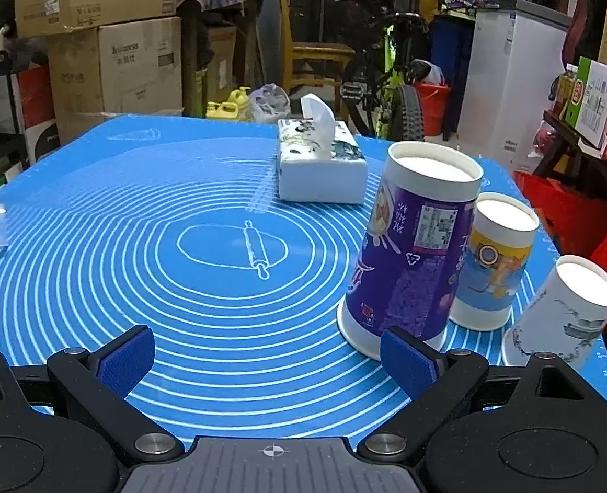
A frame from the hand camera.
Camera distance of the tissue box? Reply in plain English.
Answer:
14.7 in or so.
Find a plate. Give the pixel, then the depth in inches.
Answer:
I can't spot any plate.
